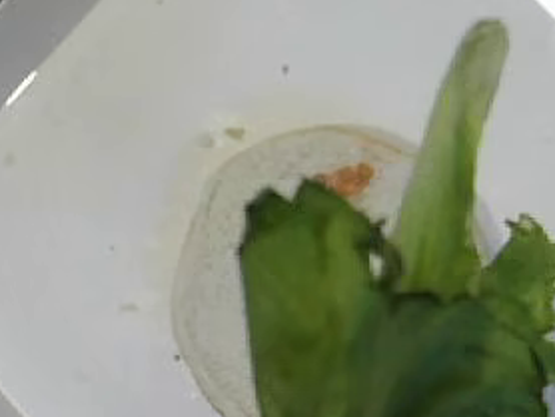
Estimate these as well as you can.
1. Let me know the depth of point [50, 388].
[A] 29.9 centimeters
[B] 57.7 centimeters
A
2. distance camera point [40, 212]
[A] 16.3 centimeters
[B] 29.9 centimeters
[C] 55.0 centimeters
B
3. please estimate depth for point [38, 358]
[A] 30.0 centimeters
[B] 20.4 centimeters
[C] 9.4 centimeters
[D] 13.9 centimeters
A
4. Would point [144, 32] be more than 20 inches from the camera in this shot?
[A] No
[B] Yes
A
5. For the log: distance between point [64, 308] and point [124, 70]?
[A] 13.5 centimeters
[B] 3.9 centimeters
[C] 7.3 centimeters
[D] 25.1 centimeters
C
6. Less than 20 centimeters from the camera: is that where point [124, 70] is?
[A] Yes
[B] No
B
